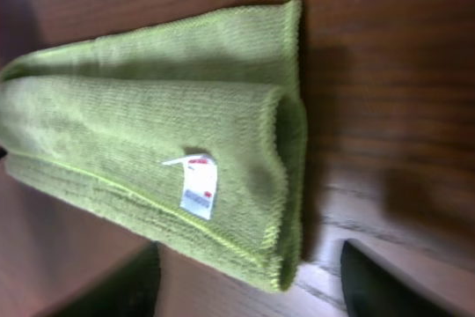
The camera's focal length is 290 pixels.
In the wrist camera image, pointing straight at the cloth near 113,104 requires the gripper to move up.
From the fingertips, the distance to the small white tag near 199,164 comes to 5.3 centimetres.
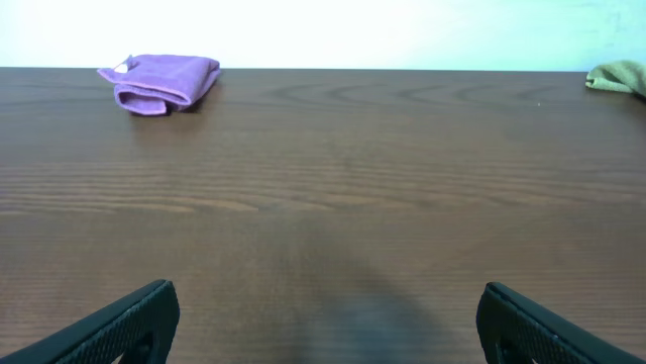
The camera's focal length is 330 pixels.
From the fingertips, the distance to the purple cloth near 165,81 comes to 43.7 centimetres.
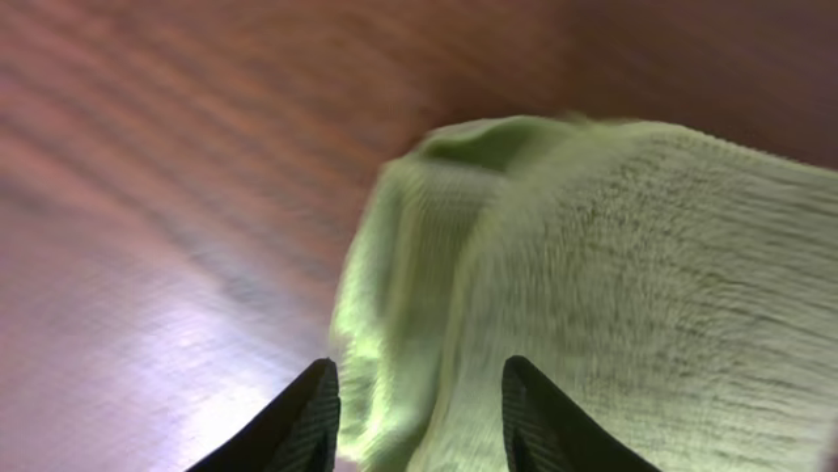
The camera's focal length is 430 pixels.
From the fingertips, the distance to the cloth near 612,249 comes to 9.2 centimetres.
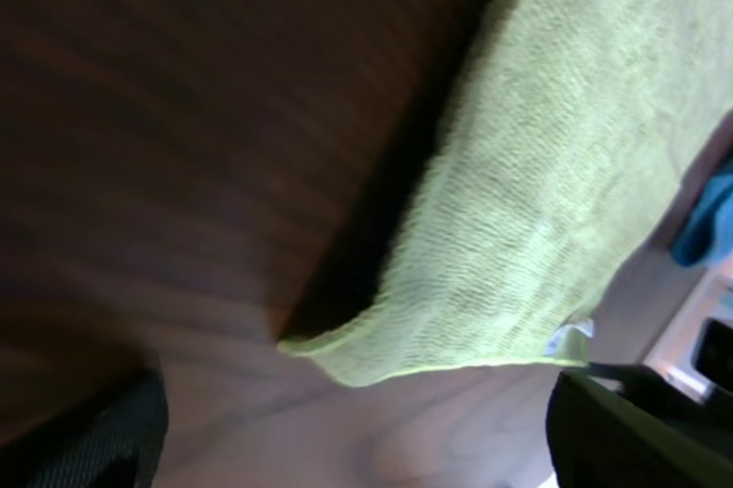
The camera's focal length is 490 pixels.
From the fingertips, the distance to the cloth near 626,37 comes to 14.4 centimetres.
